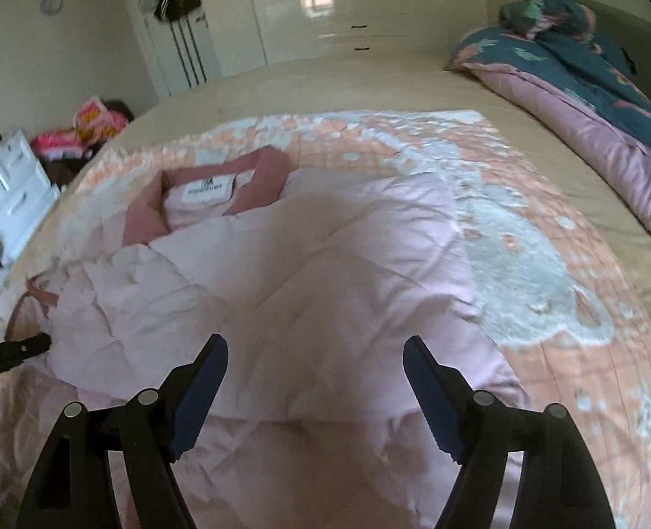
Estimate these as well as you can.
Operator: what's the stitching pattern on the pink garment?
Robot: diamond quilting
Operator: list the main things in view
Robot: bed, quilted garment, patterned blanket, pillow, bedding, drawers, gripper jaws
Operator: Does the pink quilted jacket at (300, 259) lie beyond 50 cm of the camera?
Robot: no
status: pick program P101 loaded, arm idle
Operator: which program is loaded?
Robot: P101
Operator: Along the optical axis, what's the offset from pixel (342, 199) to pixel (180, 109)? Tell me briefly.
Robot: In this image, pixel (180, 109) is behind pixel (342, 199) by roughly 61.5 cm.
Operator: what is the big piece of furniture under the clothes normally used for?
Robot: It's used for sleeping or resting on.
